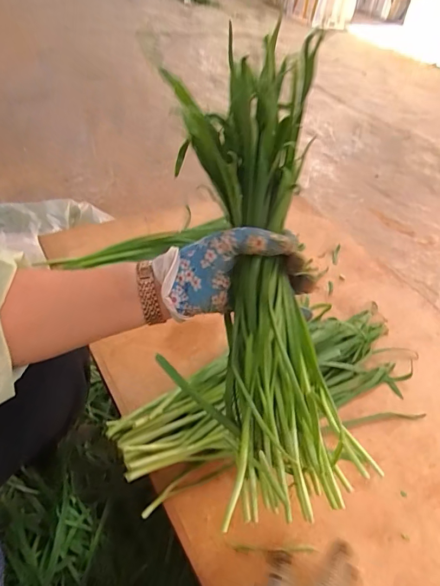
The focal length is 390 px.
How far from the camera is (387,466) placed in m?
0.505

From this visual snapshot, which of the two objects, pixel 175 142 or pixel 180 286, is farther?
pixel 175 142

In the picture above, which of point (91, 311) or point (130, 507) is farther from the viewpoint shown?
point (130, 507)

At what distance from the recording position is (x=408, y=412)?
0.572 metres

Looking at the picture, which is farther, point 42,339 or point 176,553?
point 176,553

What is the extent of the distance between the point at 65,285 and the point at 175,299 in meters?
0.098

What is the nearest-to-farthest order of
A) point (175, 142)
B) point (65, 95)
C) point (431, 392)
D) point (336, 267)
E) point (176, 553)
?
point (176, 553)
point (431, 392)
point (336, 267)
point (175, 142)
point (65, 95)

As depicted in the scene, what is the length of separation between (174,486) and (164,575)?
0.179 meters

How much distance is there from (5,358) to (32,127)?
1644 millimetres

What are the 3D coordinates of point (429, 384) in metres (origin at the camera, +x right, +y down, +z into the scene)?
(0.329, 0.144, 0.609)

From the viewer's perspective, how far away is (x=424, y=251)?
1.532 metres

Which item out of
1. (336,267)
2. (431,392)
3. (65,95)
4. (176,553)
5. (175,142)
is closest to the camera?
(176,553)

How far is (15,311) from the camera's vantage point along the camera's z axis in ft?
1.111

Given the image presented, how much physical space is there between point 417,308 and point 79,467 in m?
0.657

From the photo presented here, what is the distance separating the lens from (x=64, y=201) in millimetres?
1067

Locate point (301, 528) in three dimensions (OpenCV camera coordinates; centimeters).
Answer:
(9.1, 26.6, 43.6)

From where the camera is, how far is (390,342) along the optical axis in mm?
666

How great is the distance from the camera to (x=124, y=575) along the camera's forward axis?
515 mm

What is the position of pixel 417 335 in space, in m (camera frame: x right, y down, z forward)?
(0.350, 0.075, 0.687)

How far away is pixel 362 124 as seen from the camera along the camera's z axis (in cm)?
221.4

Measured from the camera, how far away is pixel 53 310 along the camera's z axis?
0.346 metres

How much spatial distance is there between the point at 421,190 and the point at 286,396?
187.3 cm

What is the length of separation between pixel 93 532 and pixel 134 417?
187mm
